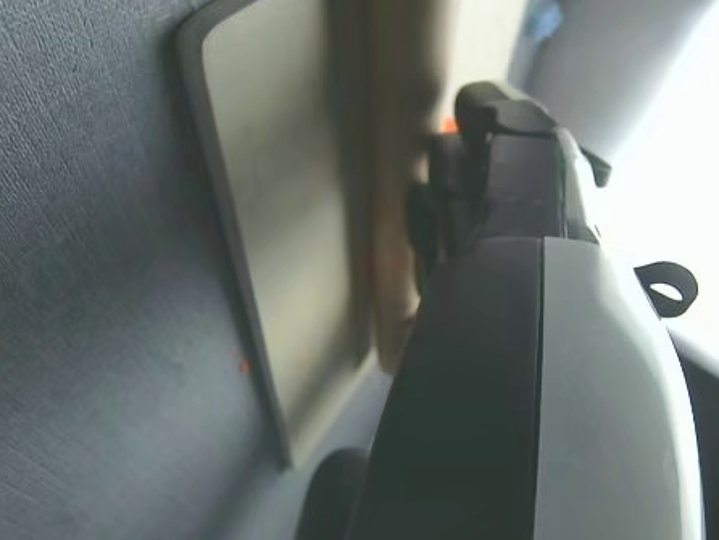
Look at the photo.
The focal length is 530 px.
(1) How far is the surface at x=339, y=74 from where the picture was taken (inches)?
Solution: I'd say 6.8 in.
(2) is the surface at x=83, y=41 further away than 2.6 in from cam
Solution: yes
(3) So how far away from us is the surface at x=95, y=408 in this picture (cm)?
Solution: I'd estimate 16.4 cm.
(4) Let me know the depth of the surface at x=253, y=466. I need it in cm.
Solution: 28.5 cm, roughly.
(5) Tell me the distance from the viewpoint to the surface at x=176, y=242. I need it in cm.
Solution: The surface at x=176, y=242 sits about 15.7 cm away.
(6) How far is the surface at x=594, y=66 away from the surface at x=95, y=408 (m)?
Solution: Estimated: 0.376 m.
